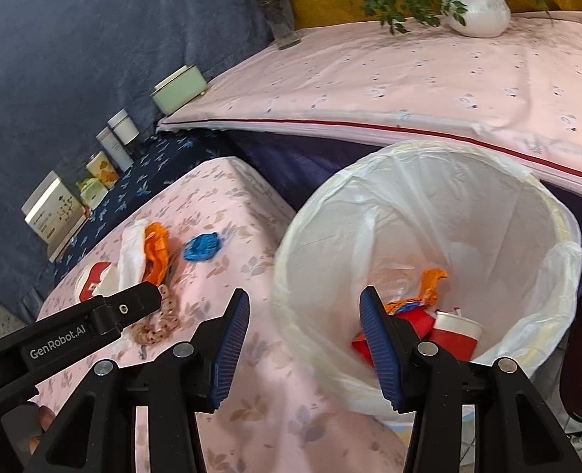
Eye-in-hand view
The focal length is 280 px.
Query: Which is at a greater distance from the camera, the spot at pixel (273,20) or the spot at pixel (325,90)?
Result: The spot at pixel (273,20)
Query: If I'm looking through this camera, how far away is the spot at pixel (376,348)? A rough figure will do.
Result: 90 millimetres
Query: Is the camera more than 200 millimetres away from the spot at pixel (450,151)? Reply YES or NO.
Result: YES
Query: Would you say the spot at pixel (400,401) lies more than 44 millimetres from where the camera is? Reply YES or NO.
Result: YES
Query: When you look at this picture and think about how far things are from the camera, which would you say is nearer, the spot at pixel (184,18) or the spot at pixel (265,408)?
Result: The spot at pixel (265,408)
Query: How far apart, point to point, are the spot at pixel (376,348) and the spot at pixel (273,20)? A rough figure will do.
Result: 1170 millimetres
